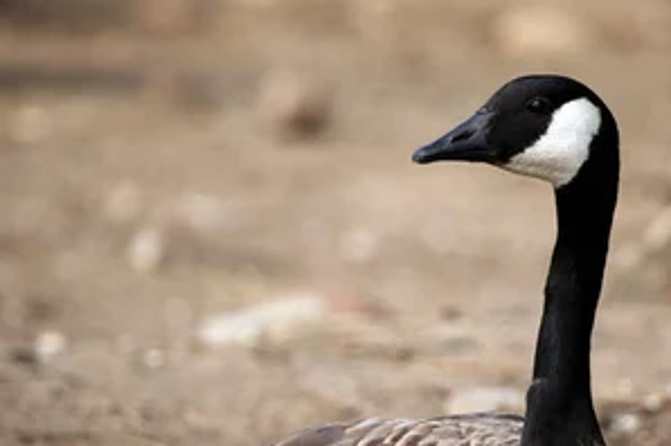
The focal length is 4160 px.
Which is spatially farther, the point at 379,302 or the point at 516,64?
the point at 516,64

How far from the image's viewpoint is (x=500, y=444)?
1080 cm

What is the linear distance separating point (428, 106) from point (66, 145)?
9.61 feet

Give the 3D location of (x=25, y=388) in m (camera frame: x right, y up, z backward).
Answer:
(-1.17, -0.63, -15.80)

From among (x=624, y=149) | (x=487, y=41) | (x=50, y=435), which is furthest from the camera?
(x=487, y=41)

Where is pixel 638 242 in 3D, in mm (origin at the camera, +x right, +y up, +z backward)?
(1531, -96, -21000)

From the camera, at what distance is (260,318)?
1825 cm

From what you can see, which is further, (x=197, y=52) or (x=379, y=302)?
(x=197, y=52)

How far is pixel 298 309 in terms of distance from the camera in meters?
18.2

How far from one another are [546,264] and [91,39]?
9639 mm

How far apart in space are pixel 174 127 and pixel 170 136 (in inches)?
16.3

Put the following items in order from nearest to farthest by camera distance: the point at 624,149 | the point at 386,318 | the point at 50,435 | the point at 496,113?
the point at 496,113 < the point at 50,435 < the point at 386,318 < the point at 624,149

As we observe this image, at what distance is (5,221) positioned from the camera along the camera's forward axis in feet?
74.3

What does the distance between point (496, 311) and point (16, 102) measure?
9.34 meters

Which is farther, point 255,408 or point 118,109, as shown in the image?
point 118,109

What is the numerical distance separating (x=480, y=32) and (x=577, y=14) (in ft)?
2.40

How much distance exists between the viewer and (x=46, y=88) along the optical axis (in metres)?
28.1

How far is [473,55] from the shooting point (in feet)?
97.9

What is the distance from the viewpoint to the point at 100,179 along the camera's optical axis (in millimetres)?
24402

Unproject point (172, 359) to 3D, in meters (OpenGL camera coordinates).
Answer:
(-0.66, -0.55, -16.72)

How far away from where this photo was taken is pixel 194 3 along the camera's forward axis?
106ft

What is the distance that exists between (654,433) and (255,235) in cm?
816

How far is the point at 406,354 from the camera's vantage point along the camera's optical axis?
55.1ft
